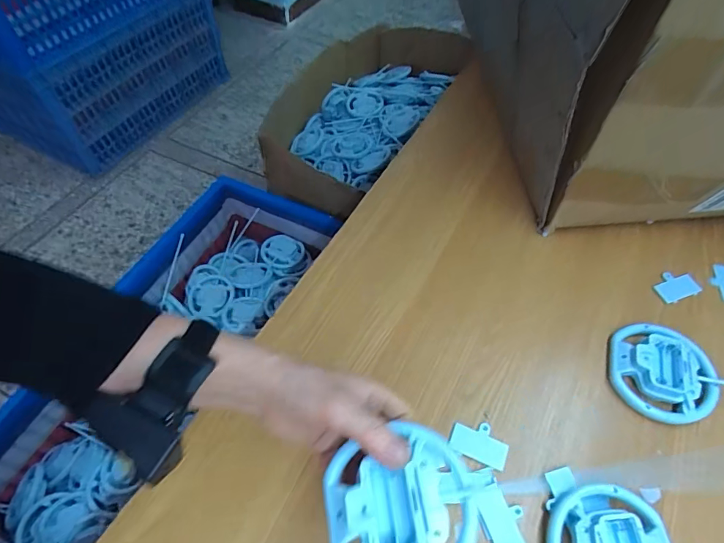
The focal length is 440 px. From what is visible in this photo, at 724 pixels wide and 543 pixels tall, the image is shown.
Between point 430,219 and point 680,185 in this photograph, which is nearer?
point 680,185

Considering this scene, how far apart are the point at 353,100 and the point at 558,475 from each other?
1165 millimetres

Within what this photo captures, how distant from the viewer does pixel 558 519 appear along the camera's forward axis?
37.1cm

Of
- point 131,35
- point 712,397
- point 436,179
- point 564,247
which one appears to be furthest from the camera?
point 131,35

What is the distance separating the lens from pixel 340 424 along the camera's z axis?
292 mm

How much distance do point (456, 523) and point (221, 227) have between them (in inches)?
38.93

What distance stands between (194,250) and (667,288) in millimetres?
960

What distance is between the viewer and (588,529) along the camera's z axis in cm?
35.9

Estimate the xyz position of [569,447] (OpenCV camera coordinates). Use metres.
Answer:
(0.198, 0.168, 0.417)

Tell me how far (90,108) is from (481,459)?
5.809 ft

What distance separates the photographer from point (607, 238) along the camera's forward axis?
571 mm

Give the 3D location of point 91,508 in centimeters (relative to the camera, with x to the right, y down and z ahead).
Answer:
(-45.7, 40.2, 74.1)

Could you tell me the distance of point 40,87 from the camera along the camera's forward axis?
1.390 m

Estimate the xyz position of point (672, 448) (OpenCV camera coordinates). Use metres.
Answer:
(0.297, 0.169, 0.419)

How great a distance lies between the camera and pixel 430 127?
2.286 ft

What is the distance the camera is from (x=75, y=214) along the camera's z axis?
162.3 cm

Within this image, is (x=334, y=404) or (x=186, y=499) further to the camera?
(x=186, y=499)

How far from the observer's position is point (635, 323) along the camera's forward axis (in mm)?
487

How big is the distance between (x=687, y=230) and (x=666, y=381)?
258 millimetres

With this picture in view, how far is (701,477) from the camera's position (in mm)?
405

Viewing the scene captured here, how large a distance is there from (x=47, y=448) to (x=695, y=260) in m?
1.145

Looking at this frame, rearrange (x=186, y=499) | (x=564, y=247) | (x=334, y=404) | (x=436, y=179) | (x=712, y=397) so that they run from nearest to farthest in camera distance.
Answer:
(x=334, y=404) → (x=186, y=499) → (x=712, y=397) → (x=564, y=247) → (x=436, y=179)

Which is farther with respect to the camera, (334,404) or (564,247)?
(564,247)
